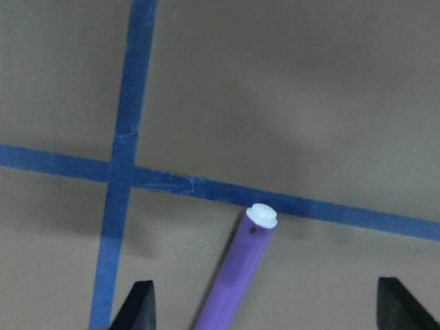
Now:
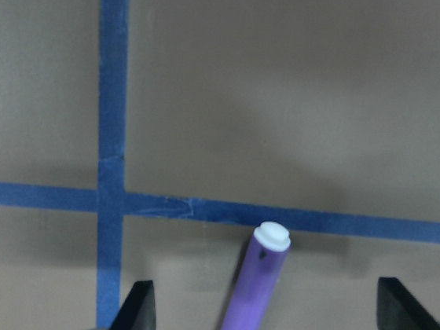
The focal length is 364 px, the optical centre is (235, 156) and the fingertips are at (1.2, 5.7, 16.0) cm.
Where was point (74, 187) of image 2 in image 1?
[89, 158]
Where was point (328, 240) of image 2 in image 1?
[309, 223]
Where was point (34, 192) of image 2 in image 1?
[51, 160]
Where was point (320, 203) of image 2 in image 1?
[306, 190]
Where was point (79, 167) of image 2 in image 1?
[96, 140]
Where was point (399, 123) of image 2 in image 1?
[378, 128]
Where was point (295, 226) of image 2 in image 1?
[281, 209]
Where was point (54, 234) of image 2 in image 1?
[65, 200]
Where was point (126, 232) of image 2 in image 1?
[132, 203]
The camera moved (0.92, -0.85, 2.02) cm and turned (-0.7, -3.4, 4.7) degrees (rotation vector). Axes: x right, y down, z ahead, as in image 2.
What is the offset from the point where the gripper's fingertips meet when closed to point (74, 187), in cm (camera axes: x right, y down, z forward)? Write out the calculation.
In image 1: (89, 158)
Lens distortion: small
Without the rotation = (89, 158) rotated by (0.7, 3.4, -4.7) degrees = (114, 164)
Shift in x = 114 - 74 = 40 px
Pixels from centre = 114 - 235 = -121 px
Depth = (focal length × move right - pixels from centre × move ahead) / shift = (364 × 0.92 - (-121) × 2.02) / 40 = (334.88 - (-244.42)) / 40 = 579.3 / 40 = 14.5 cm
Right of the camera = (x - centre x) × depth / focal length = (74 - 235) × 14.5 / 364 = -6.4 cm
Down from the camera = (y - centre y) × depth / focal length = (187 - 156) × 14.5 / 364 = 1.2 cm
From the fingertips = (right, down, depth) - fingertips = (-6.4, 1.2, 14.5) - (1.2, 5.7, 16.0) = (-7.6, -4.5, -1.5) cm
Is that point where the fingertips would close? no
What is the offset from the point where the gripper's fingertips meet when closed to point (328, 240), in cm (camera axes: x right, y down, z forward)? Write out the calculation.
In image 1: (309, 223)
Lens distortion: small
Without the rotation = (309, 223) rotated by (0.7, 3.4, -4.7) degrees = (337, 212)
Shift in y = 212 - 240 = -28 px
Pixels from centre = 212 - 156 = 56 px
Depth = (focal length × move down - pixels from centre × move ahead) / shift = (364 × (-0.85) - 56 × 2.02) / (-28) = (-309.4 - 113.12) / (-28) = -422.52 / (-28) = 15.1 cm
Right of the camera = (x - centre x) × depth / focal length = (328 - 235) × 15.1 / 364 = 3.9 cm
Down from the camera = (y - centre y) × depth / focal length = (240 - 156) × 15.1 / 364 = 3.5 cm
From the fingertips = (right, down, depth) - fingertips = (3.9, 3.5, 15.1) - (1.2, 5.7, 16.0) = (2.7, -2.2, -0.9) cm
Is that point where the fingertips would close? no
